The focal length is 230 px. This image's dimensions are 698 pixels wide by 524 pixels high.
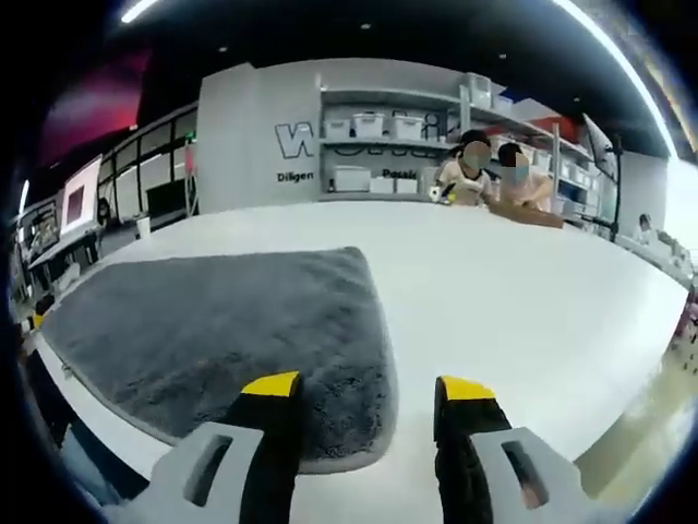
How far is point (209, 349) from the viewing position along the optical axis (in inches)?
6.09

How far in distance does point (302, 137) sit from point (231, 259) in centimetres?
267.9

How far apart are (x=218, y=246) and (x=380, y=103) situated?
2676mm

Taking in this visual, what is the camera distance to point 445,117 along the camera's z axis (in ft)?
7.799

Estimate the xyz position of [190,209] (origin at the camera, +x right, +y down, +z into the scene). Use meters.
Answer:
(-2.208, -0.813, 2.294)

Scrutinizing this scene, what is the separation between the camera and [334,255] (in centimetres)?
35.8

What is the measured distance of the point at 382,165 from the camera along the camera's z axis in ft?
8.632

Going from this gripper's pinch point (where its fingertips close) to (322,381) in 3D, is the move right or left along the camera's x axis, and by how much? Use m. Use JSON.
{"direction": "left", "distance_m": 0.037}

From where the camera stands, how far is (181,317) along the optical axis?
0.193 meters

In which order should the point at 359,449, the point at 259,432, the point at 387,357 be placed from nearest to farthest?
the point at 259,432
the point at 359,449
the point at 387,357

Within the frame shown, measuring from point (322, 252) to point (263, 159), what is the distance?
276.4cm

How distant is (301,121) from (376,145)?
3.252ft

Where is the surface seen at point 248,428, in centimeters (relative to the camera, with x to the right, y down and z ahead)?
(-3.9, 5.4, 5.9)

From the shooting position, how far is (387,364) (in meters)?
0.152

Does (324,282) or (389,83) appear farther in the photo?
(389,83)

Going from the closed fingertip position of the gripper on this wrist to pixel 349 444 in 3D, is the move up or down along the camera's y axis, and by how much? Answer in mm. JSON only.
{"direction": "down", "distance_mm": 33}

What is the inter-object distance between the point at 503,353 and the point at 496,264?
0.228 metres

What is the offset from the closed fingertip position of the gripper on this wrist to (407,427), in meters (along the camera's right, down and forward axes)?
(0.015, 0.033, -0.020)

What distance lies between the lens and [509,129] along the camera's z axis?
2343 mm

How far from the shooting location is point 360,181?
2.335 metres

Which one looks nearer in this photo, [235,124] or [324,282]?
[324,282]

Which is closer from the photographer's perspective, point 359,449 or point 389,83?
point 359,449

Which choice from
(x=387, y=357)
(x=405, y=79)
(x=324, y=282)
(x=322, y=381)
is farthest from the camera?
(x=405, y=79)

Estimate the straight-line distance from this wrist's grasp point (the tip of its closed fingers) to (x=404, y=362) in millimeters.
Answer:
38

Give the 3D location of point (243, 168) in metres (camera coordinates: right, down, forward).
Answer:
(-1.506, -1.322, 2.461)

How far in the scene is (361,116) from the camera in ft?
5.997

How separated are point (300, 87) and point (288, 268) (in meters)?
3.006
